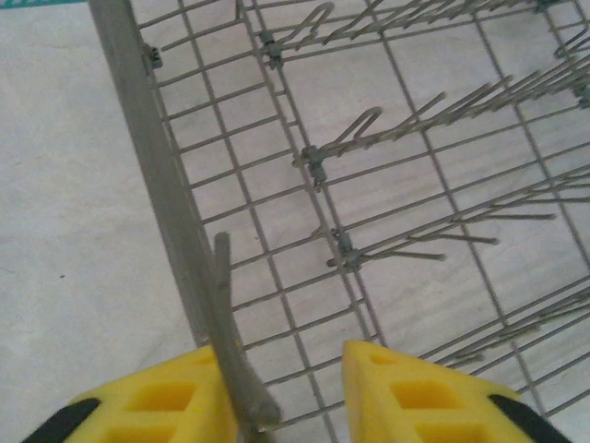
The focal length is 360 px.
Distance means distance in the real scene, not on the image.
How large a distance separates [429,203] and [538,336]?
16.4cm

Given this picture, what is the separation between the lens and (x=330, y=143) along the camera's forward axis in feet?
1.089

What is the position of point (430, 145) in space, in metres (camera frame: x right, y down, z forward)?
(0.140, -0.077, 0.358)

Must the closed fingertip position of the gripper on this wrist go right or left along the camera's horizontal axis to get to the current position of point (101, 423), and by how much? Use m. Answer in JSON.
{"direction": "left", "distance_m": 0.030}

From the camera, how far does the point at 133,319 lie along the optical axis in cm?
27.9

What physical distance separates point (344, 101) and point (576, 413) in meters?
0.364

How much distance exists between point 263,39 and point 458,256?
0.277 metres

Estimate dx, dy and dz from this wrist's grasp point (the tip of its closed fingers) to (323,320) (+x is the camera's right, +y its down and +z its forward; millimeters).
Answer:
(27, 47, 212)

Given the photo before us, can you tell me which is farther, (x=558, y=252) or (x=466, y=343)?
(x=558, y=252)

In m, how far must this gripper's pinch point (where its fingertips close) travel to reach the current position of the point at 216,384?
0.029

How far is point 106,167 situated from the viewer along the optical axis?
30.0 centimetres

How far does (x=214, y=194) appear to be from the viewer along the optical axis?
31.1 centimetres

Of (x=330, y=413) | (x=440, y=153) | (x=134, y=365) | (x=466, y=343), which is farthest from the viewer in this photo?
(x=440, y=153)

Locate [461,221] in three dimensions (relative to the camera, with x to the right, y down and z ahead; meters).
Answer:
(0.166, -0.002, 0.349)

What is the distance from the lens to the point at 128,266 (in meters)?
0.287

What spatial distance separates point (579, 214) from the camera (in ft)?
1.254

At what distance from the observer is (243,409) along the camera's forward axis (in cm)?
6.8

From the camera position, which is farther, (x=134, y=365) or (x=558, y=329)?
(x=558, y=329)

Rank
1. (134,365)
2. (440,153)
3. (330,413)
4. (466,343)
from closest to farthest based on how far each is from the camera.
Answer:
(134,365), (330,413), (466,343), (440,153)

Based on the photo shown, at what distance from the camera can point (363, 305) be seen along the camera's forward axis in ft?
1.040

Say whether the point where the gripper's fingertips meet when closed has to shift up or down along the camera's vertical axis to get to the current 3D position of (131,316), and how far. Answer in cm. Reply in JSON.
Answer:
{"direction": "down", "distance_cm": 3.7}

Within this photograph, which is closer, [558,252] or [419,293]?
[419,293]

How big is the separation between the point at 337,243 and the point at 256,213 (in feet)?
0.249

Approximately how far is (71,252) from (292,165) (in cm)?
19.6

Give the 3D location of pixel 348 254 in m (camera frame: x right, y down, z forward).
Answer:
(0.052, 0.028, 0.317)

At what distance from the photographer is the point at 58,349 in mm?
266

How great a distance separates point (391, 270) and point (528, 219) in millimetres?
165
